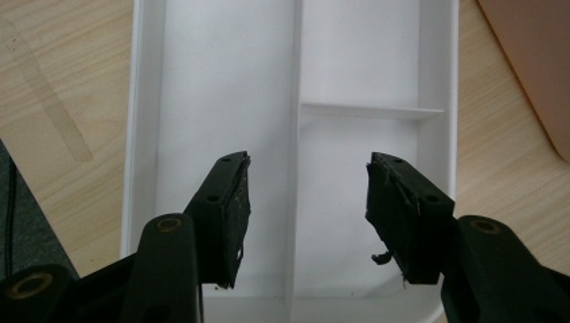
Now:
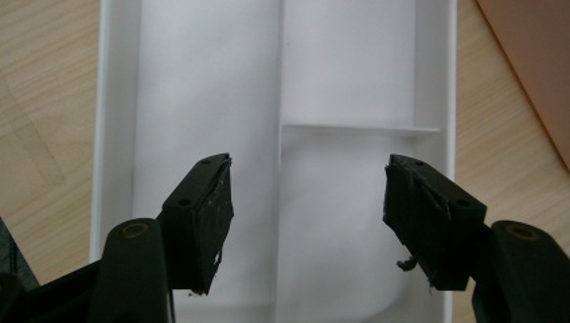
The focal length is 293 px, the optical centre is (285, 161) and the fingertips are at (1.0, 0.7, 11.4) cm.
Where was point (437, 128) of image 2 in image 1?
[440, 109]
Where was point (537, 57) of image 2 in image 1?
[529, 48]
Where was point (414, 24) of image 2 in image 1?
[419, 17]
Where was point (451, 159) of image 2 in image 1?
[453, 138]
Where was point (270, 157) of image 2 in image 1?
[287, 141]
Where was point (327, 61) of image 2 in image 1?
[339, 47]
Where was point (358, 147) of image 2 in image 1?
[366, 129]
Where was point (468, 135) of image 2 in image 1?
[467, 119]
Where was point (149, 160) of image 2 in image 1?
[174, 145]
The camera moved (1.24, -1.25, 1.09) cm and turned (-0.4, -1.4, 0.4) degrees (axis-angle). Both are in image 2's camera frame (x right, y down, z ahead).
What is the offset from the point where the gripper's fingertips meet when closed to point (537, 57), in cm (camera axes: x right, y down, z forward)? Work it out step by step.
In image 1: (529, 48)
Lens distortion: small
Corrected for the turn = (529, 48) rotated by (0.4, 1.4, -0.4) degrees = (541, 41)
Parallax in y = 41 - 57 = -16 px
Pixels from centre = 41 - 161 = -120 px
Depth = (focal length * move down - pixels from centre * move ahead) / parallax = (293 * (-1.25) - (-120) * 1.09) / (-16) = (-366.25 - (-130.8)) / (-16) = -235.45 / (-16) = 14.7 cm
Right of the camera ≈ 12.8 cm
Down from the camera ≈ -5.3 cm
Offset = (right, down, depth) - fingertips = (12.8, -5.3, 14.7) - (1.0, 0.7, 11.4) = (11.8, -6.0, 3.3) cm
If I closed now, would that point be between the fingertips? no
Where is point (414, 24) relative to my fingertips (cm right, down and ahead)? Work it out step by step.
In image 1: (419, 17)
Lens distortion: small
Corrected for the turn = (419, 17) rotated by (0.4, 1.4, -0.4) degrees = (427, 12)
Parallax in x = 427 - 414 = 13 px
Pixels from centre = 427 - 285 = 142 px
Depth = (focal length * move right - pixels from centre * move ahead) / parallax = (293 * 1.24 - 142 * 1.09) / 13 = (363.32 - 154.78) / 13 = 208.54 / 13 = 16.0 cm
Right of the camera ≈ 7.2 cm
Down from the camera ≈ -7.5 cm
Offset = (right, down, depth) - fingertips = (7.2, -7.5, 16.0) - (1.0, 0.7, 11.4) = (6.2, -8.2, 4.6) cm
If I closed now, would that point be between the fingertips? no
